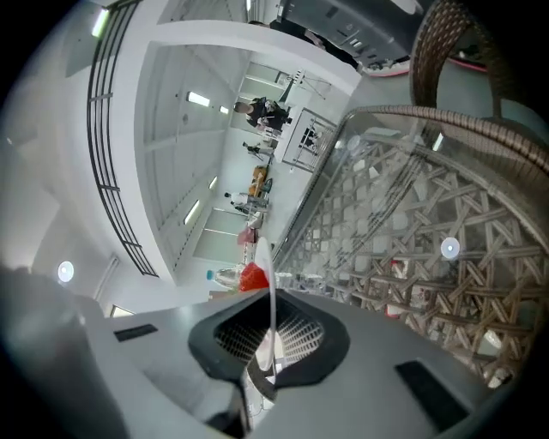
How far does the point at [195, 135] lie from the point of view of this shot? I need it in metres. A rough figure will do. 2.61 metres
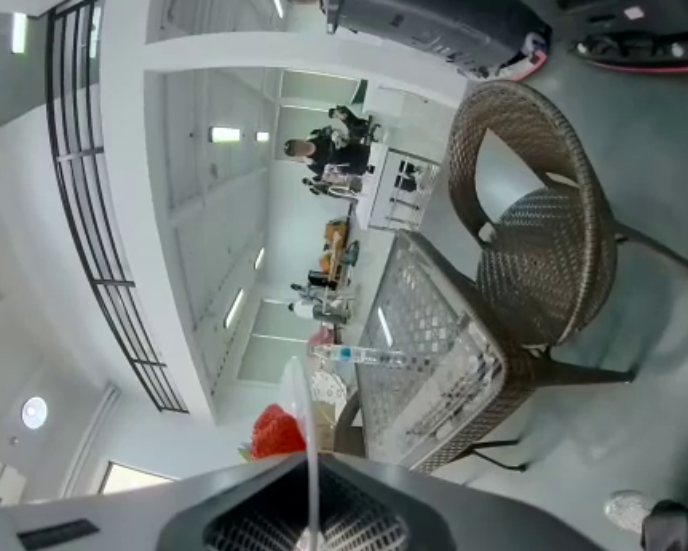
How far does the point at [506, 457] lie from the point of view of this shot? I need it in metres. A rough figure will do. 0.68 metres
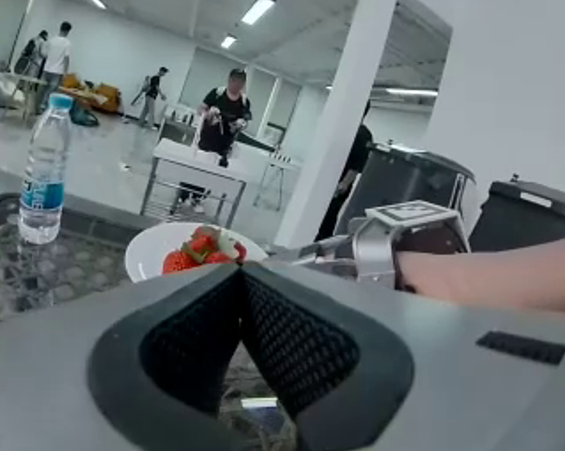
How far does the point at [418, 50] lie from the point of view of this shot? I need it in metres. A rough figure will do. 2.90 metres
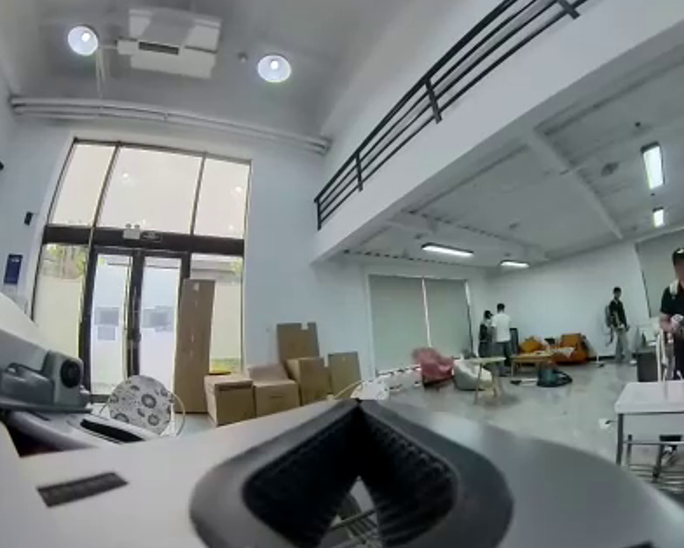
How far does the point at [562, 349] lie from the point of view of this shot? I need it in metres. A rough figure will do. 4.04 metres
